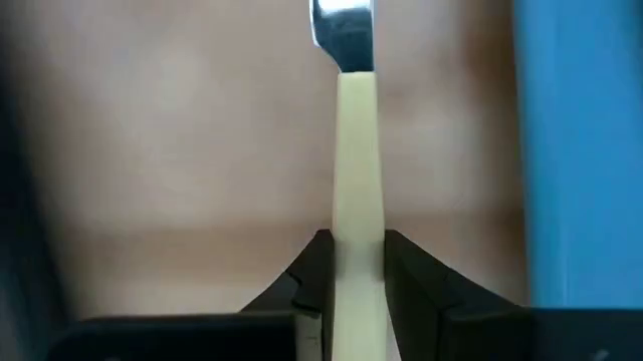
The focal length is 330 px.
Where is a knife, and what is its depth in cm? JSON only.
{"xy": [354, 150], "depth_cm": 10.7}
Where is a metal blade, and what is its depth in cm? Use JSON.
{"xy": [343, 29], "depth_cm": 10.7}
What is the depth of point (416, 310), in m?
0.070
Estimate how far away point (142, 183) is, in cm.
12.7
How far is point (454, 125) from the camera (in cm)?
11.2
